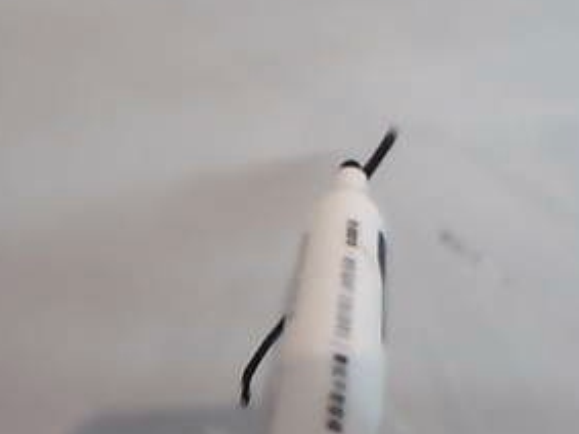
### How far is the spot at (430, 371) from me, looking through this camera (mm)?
224 mm

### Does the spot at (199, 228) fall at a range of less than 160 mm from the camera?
Nope

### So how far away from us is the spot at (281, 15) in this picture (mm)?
224 mm

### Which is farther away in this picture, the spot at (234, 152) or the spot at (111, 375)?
The spot at (111, 375)

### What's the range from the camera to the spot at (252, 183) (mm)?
237 mm

